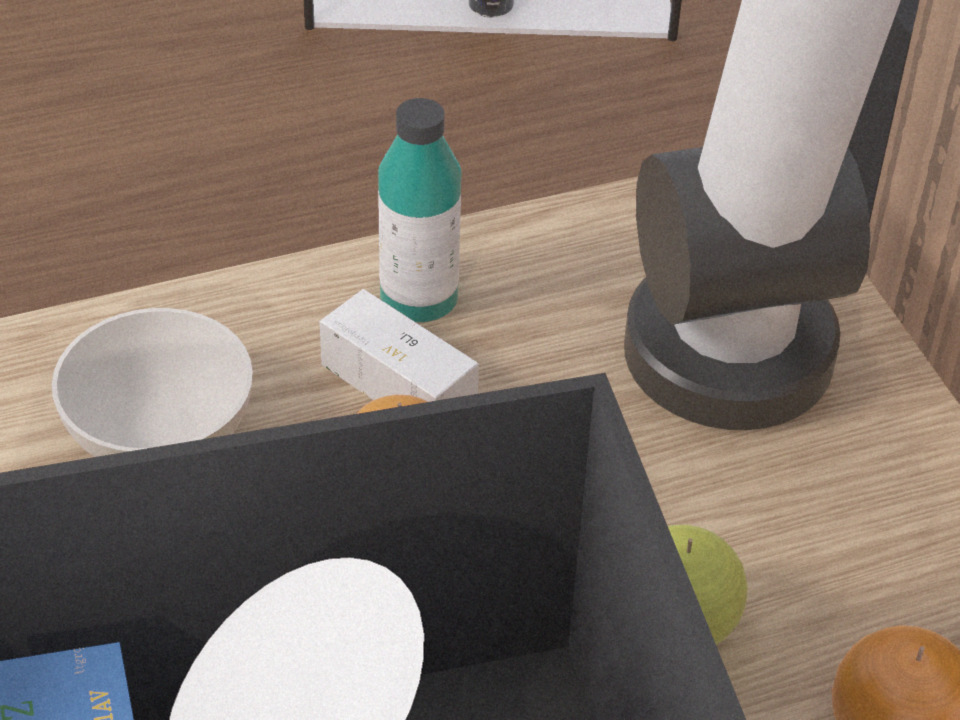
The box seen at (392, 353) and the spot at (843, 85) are 34 cm apart.
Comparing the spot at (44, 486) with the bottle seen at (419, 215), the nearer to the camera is the spot at (44, 486).
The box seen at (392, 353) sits 125 cm from the camera.
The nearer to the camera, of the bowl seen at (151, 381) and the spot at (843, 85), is the spot at (843, 85).
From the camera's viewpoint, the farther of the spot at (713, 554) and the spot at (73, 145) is the spot at (73, 145).
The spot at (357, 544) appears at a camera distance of 103 cm.
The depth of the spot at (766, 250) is 118 cm.
